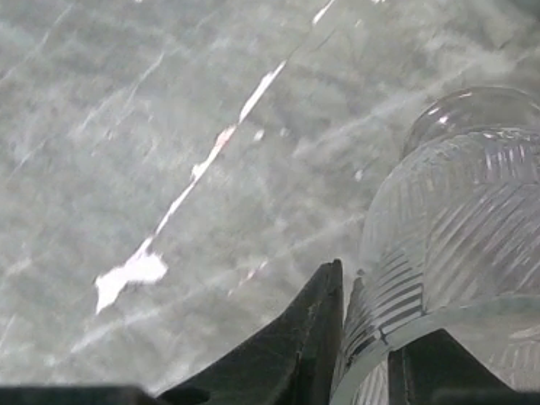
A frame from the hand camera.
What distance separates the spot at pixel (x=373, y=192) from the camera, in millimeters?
~214 mm.
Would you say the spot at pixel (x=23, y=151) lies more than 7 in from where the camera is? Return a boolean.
True
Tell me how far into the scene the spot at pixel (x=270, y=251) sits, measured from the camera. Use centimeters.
~22.8 cm.
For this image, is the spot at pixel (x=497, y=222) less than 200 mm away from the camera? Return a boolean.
True
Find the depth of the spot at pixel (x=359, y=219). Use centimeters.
~21.8 cm.
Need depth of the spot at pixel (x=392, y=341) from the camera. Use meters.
~0.100 m.
